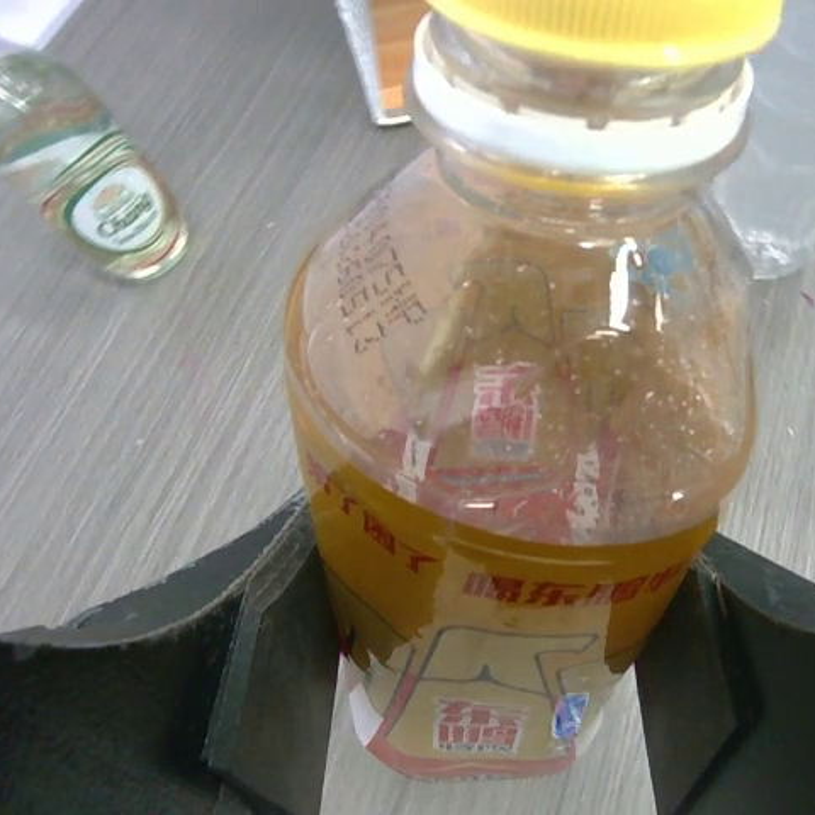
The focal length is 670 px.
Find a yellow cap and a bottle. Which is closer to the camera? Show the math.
Yellow cap: pixel (664, 34), depth ~ 5.4 cm
Bottle: pixel (31, 118), depth ~ 31.1 cm
Comparison: 5.4 < 31.1
Closer to the camera: yellow cap
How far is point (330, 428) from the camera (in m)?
0.079
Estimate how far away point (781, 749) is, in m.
0.064
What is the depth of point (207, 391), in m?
0.374
